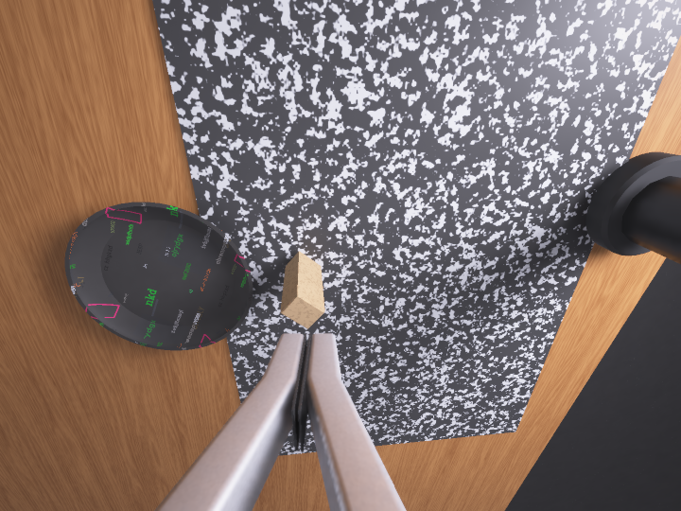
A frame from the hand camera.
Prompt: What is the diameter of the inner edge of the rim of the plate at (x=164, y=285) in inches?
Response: Around 5.4 inches

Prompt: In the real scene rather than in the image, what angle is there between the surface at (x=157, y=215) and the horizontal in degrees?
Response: Around 30 deg

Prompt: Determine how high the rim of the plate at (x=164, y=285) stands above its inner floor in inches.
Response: Around 0.5 inches

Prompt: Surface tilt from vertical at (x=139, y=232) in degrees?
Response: Around 90 deg

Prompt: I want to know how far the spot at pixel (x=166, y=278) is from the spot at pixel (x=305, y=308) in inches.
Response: Around 5.4 inches

